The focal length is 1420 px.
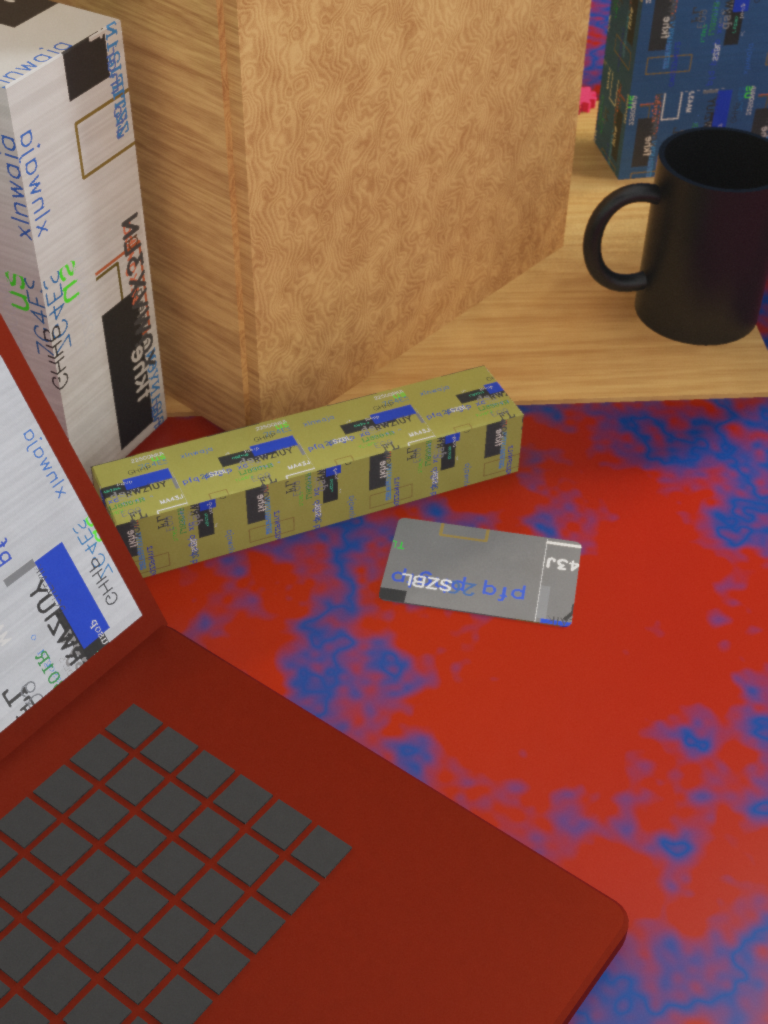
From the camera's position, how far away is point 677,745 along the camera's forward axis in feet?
1.878

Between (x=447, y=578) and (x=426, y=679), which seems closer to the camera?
(x=426, y=679)

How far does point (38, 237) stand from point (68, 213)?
0.020m

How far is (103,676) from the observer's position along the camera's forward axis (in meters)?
0.580

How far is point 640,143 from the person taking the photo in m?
0.881

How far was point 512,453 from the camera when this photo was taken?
2.243ft

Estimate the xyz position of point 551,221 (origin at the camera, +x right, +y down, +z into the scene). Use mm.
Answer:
(96, -167, 815)

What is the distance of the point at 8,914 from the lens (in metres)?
0.498

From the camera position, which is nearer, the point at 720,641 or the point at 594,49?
the point at 720,641

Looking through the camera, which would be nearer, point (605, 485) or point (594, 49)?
point (605, 485)

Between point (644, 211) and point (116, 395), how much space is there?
1.225 ft

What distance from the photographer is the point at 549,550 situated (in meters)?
0.653

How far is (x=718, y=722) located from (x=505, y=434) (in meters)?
0.173

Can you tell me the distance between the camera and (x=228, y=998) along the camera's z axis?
1.564ft

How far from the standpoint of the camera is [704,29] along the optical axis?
83.7cm

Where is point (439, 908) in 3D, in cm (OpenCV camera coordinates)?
(2.0, 14.1, 50.3)

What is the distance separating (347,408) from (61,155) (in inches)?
6.98
